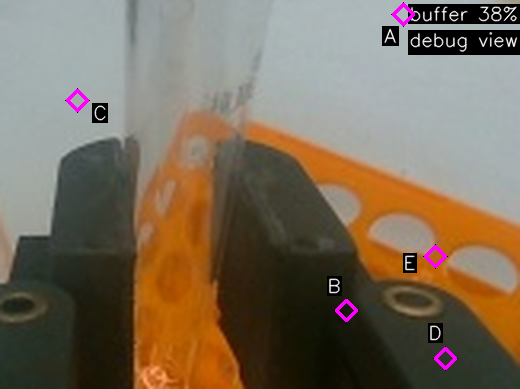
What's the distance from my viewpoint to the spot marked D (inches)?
approx. 2.7 inches
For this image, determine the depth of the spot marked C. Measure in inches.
approx. 12.7 inches
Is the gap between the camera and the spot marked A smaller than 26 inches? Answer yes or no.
yes
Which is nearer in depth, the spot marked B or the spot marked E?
the spot marked B
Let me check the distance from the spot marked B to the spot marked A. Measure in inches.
approx. 12.0 inches
